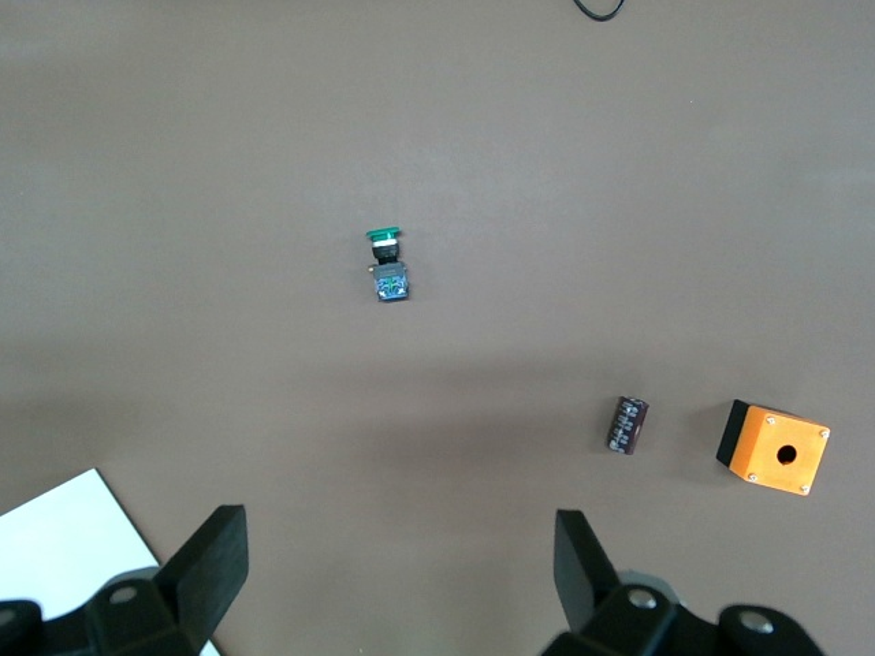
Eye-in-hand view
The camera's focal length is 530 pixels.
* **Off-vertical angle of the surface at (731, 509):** 90°
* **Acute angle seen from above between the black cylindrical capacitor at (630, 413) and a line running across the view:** 74°
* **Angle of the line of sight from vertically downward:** 7°
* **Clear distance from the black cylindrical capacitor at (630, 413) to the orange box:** 0.100 m
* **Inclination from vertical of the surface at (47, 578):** 15°
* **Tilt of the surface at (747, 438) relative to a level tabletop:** 90°
